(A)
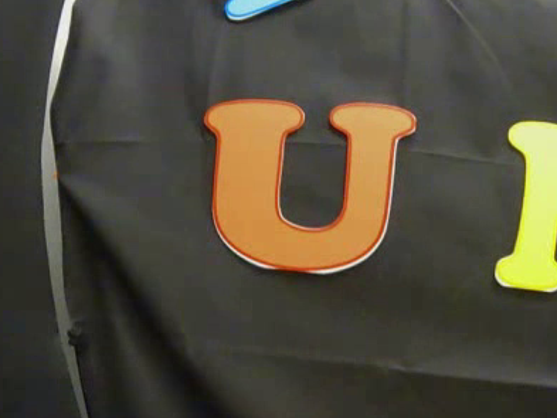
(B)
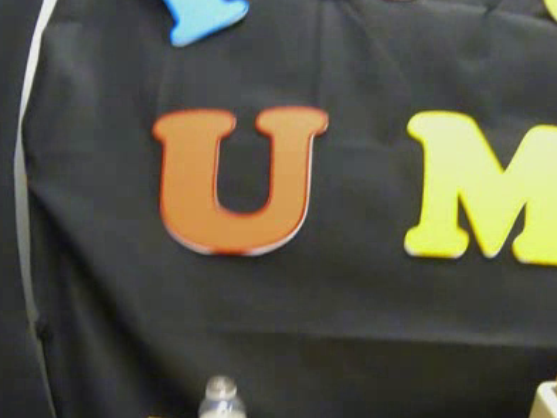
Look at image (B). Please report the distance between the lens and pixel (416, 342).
About 72.3 cm

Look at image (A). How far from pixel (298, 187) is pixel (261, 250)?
About 12.3 cm

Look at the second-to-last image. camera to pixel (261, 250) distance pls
About 69.8 cm

